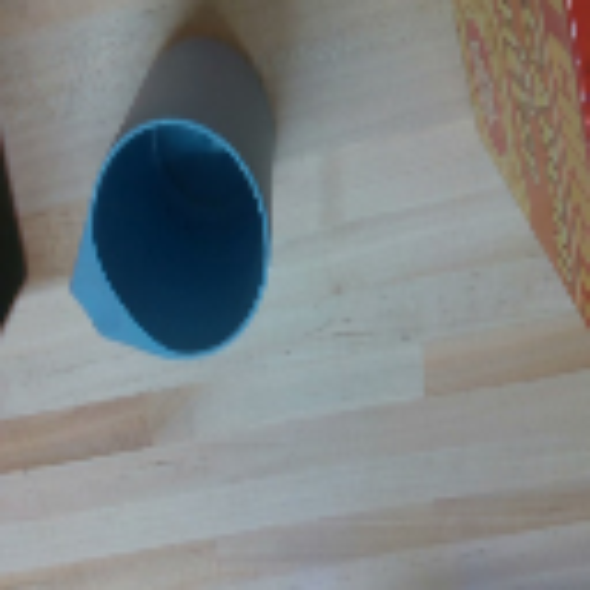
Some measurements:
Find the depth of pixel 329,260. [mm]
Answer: 361
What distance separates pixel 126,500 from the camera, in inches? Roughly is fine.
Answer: 17
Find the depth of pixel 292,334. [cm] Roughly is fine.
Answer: 38
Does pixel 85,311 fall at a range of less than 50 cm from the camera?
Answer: Yep.
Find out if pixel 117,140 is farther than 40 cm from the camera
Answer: Nope.
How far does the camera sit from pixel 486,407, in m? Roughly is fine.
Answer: 0.41
